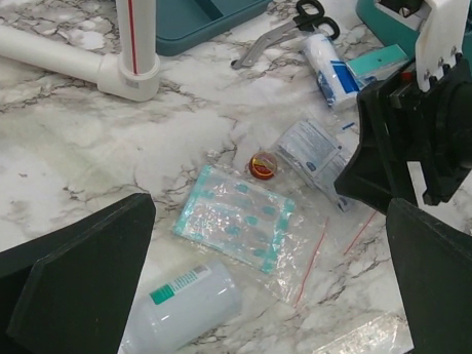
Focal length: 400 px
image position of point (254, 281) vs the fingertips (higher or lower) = lower
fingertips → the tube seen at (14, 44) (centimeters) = 30
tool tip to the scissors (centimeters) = 36
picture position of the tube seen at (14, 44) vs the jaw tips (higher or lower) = higher
